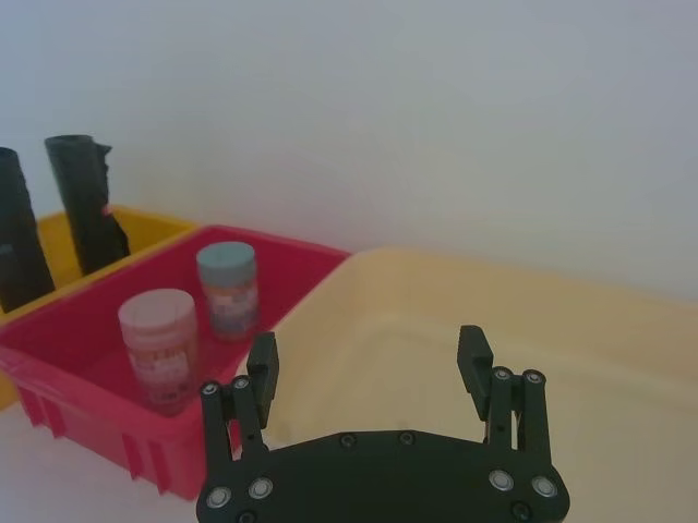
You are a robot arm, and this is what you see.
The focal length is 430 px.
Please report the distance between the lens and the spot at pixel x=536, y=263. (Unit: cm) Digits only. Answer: 38.3
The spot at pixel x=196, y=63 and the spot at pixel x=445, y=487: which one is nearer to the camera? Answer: spot at pixel x=445, y=487
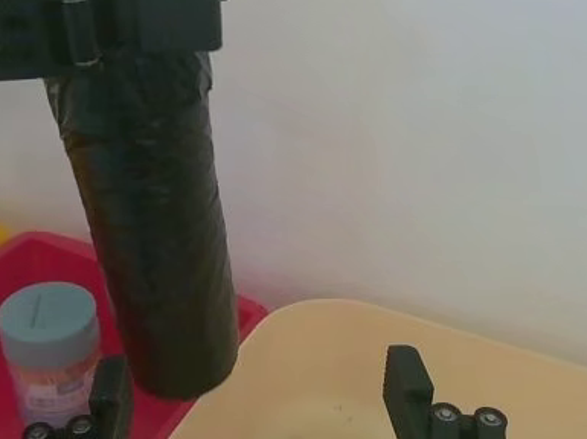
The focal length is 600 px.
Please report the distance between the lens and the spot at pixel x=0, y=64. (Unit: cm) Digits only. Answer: 11.5
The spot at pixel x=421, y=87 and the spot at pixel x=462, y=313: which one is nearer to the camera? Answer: spot at pixel x=421, y=87
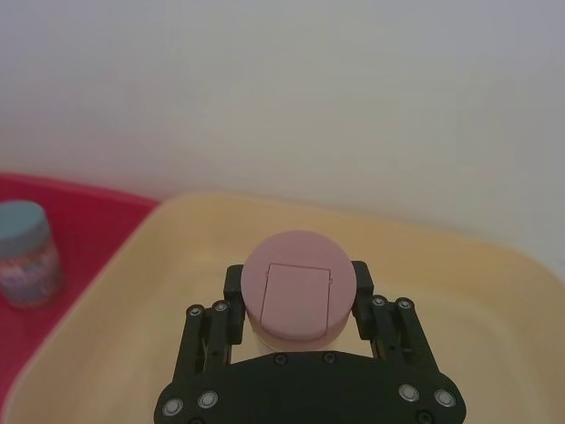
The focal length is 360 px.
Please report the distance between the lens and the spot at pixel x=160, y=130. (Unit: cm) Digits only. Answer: 34.6
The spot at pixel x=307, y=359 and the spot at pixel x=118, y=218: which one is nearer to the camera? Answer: spot at pixel x=307, y=359
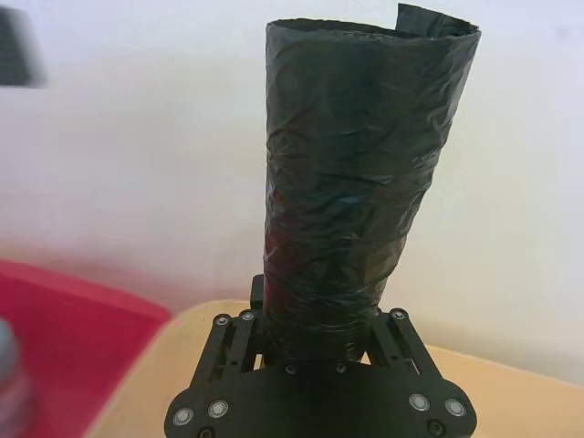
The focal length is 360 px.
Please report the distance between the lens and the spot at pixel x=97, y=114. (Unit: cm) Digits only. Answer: 24.4
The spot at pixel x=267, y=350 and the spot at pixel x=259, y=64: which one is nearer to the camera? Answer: spot at pixel x=267, y=350
